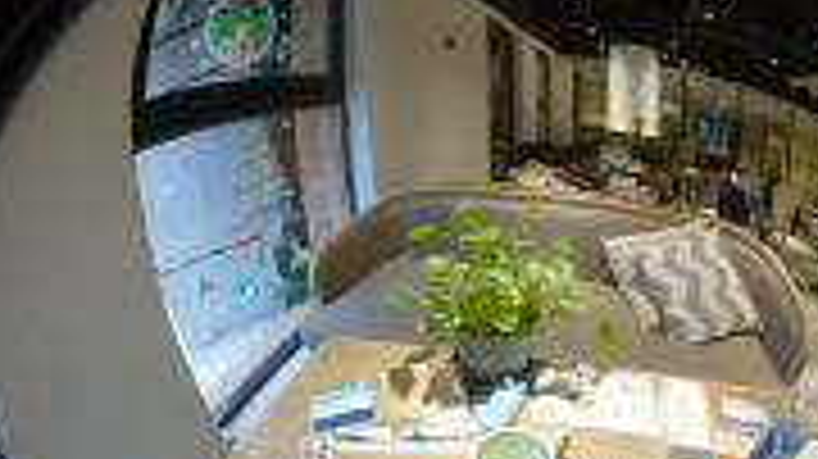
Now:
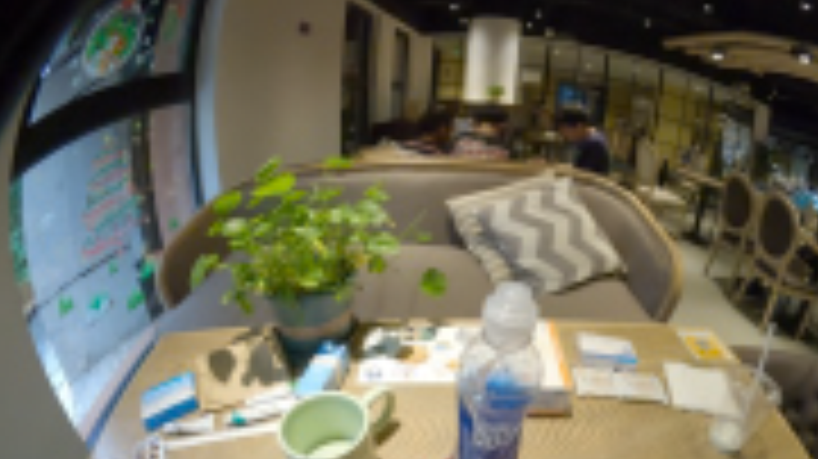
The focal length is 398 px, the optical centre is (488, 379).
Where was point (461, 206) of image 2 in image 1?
[616, 247]
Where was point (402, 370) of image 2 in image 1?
[571, 412]
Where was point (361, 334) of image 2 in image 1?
[535, 371]
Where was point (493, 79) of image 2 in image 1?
[635, 109]
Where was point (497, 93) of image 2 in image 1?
[640, 124]
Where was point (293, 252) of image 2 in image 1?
[489, 295]
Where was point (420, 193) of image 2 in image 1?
[576, 228]
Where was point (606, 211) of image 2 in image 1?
[748, 266]
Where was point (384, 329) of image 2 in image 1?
[555, 370]
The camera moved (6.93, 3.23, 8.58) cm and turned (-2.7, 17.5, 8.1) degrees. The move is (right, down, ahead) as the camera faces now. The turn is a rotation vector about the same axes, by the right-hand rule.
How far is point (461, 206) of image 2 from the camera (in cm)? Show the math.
In image 1: (616, 247)
Lens distortion: too large to triangulate
Depth ≈ 138.6 cm
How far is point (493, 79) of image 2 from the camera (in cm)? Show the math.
In image 1: (635, 109)
Lens distortion: too large to triangulate
Depth ≈ 377.6 cm
